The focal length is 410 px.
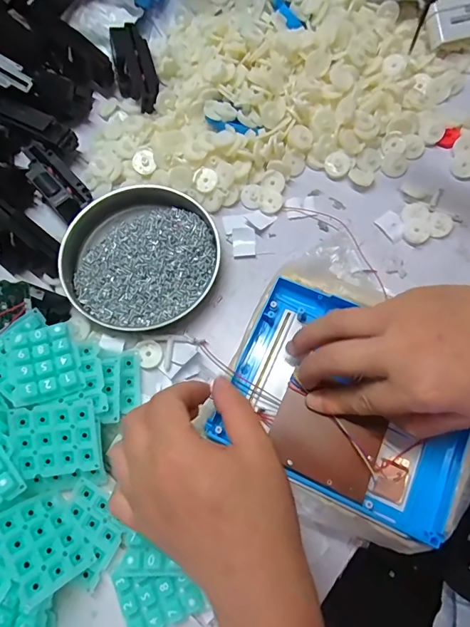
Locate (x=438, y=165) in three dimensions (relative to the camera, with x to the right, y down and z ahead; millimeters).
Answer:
(193, -141, 387)

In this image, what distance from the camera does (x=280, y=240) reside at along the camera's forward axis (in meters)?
0.376

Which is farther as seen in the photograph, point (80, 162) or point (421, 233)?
point (80, 162)

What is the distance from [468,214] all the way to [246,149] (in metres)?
0.210

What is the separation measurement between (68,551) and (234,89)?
41.8cm

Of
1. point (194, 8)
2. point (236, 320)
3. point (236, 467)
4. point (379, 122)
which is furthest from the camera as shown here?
point (194, 8)

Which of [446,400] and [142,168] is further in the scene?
[142,168]

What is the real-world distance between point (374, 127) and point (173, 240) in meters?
0.222

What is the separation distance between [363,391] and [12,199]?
35.7cm

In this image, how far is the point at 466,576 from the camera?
285mm

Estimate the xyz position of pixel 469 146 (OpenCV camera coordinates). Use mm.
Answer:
(222, -158, 384)

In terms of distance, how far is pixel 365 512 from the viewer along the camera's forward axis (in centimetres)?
26.2

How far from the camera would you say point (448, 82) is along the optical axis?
1.350 ft

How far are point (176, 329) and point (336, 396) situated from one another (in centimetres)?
14.7

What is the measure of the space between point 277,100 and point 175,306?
22.3 centimetres

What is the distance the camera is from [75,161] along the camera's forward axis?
42.2cm

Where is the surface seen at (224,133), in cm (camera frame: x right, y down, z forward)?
(-1.0, -17.0, 38.4)

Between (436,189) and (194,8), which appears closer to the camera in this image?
(436,189)

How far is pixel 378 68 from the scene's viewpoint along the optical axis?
0.409 m

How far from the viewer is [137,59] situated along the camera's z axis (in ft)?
1.373

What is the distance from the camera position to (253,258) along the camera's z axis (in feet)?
1.220

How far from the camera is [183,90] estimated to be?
412 millimetres

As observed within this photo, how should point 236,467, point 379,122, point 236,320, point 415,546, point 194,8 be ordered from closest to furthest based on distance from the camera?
point 236,467 < point 415,546 < point 236,320 < point 379,122 < point 194,8
